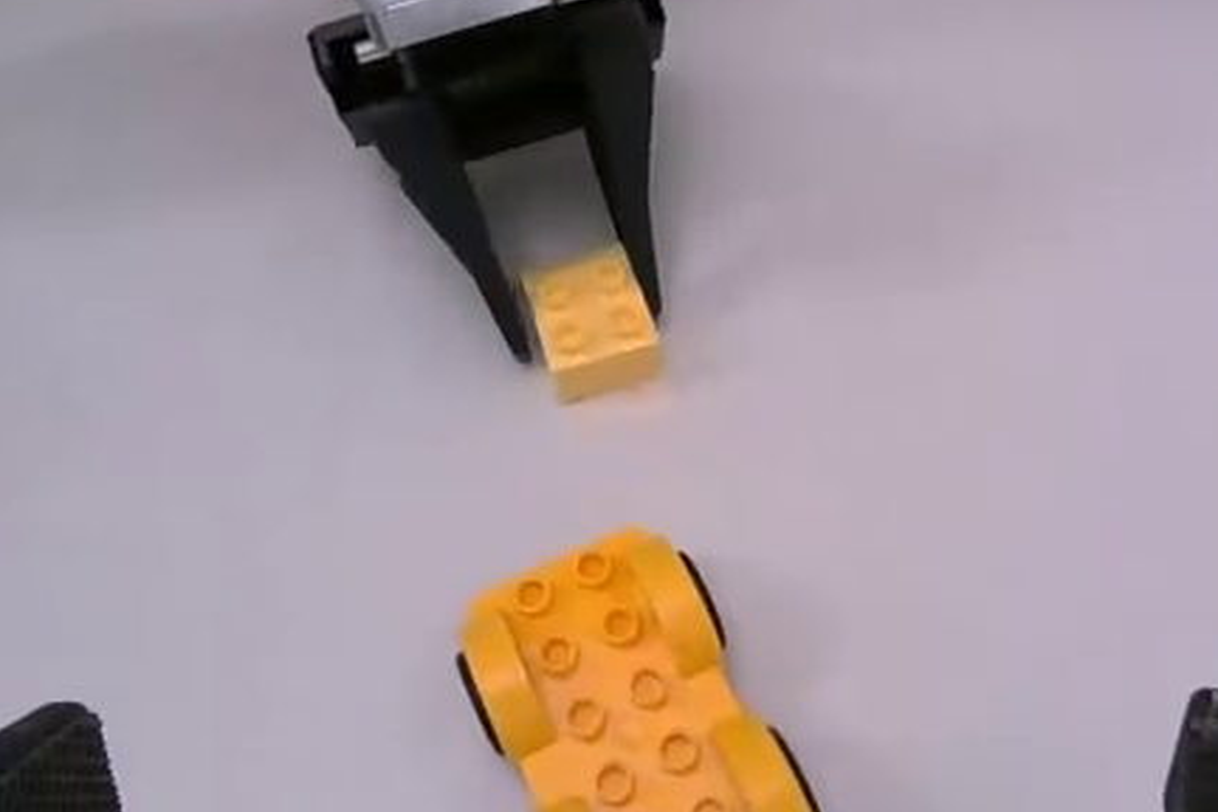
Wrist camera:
<question>i need the depth for the block seen at x=599, y=328
(A) 31.5 cm
(B) 65.6 cm</question>
<answer>A</answer>
<question>Is the block seen at x=599, y=328's width under 1.7 cm?
(A) No
(B) Yes</question>
<answer>A</answer>
